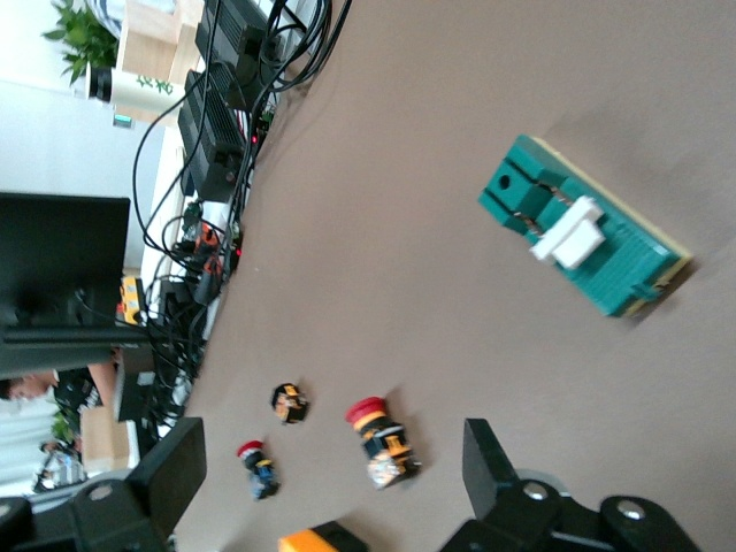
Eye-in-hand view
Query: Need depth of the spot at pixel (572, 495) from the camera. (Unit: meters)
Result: About 0.274 meters.
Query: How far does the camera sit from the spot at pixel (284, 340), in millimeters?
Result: About 606 millimeters.
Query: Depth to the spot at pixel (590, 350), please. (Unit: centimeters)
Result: About 26.5 centimeters.
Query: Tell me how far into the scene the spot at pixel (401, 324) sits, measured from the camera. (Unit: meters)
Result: About 0.408 meters.
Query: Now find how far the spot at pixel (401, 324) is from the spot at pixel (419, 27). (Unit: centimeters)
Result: About 26.4 centimeters.
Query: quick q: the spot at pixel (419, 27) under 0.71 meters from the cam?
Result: Yes.
